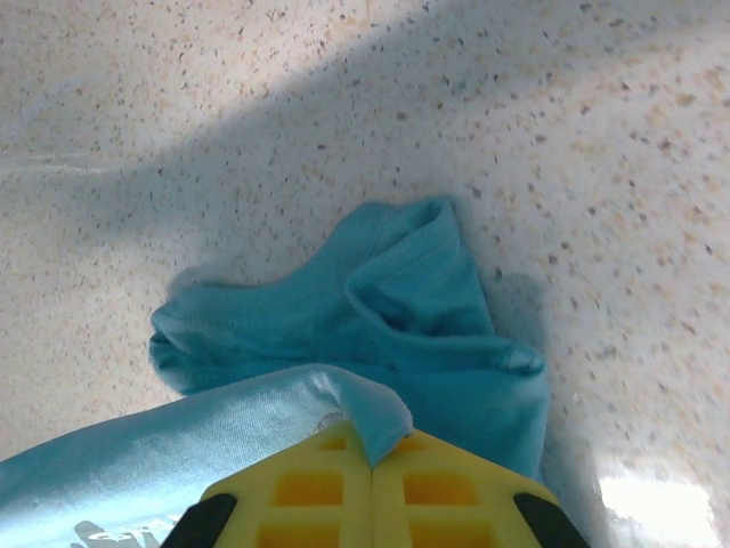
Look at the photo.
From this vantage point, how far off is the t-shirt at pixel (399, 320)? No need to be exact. 184 mm
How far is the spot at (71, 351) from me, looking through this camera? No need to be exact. 352 mm
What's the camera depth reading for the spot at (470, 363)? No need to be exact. 170 mm
